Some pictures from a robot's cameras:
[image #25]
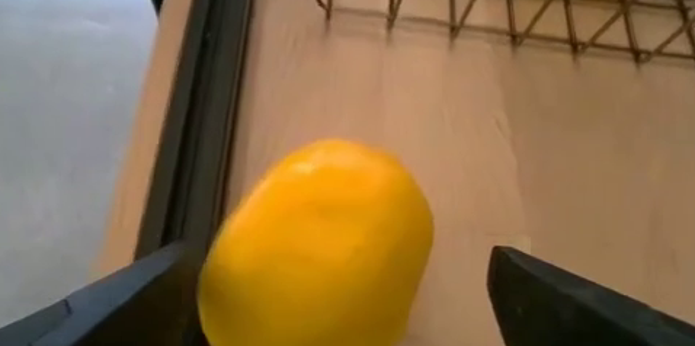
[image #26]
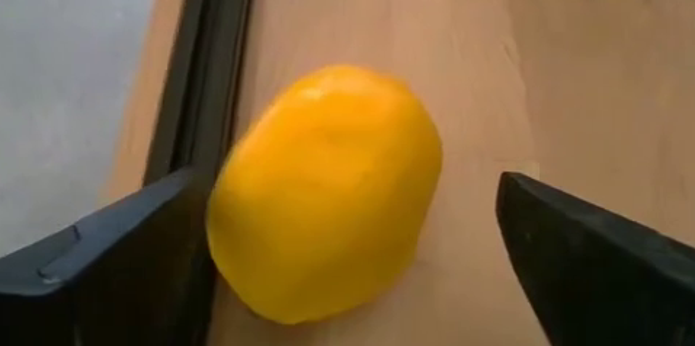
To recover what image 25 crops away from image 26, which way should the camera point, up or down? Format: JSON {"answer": "down"}
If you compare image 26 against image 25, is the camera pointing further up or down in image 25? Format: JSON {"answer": "up"}
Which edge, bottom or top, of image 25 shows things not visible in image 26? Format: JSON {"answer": "top"}
